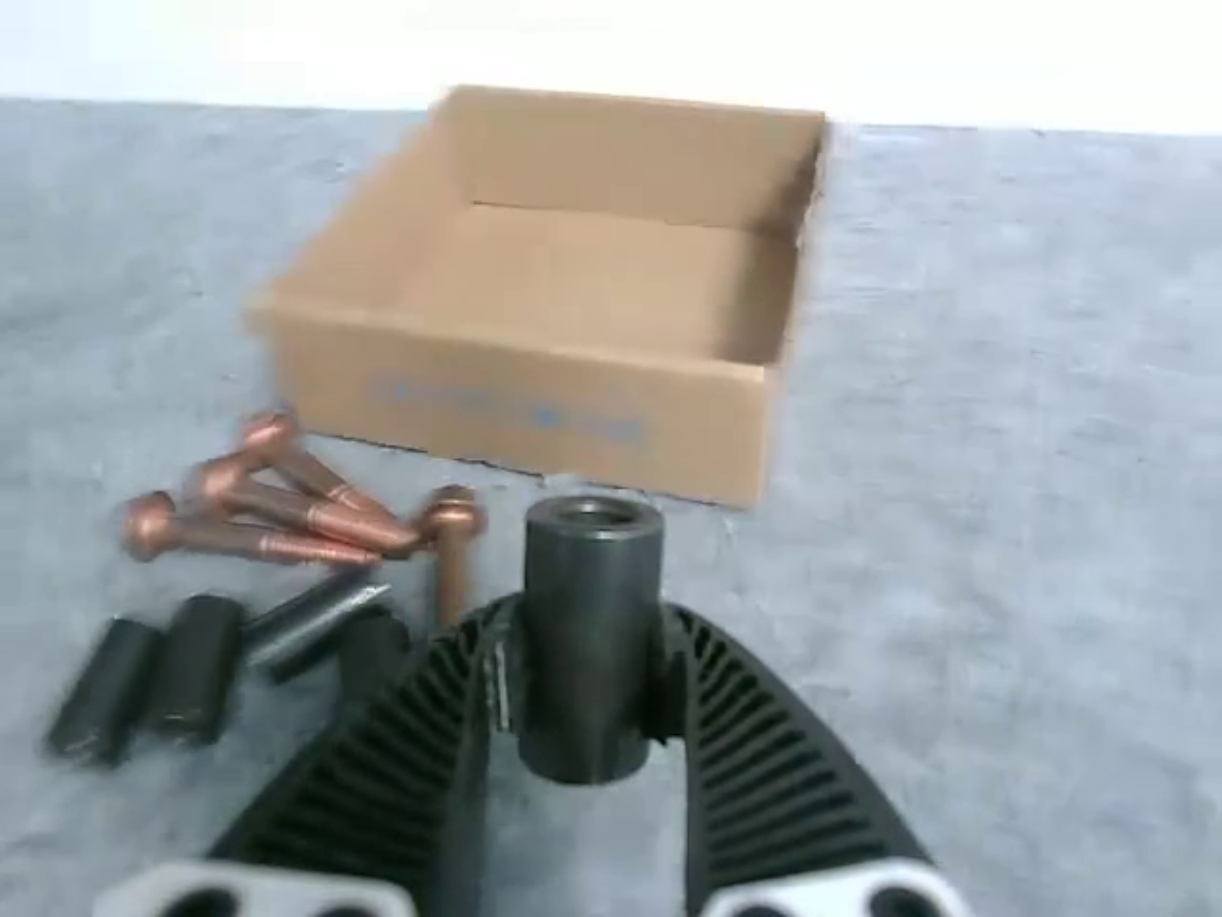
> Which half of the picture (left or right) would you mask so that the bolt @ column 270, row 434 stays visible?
Right
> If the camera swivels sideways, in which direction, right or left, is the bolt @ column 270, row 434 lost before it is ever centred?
Right
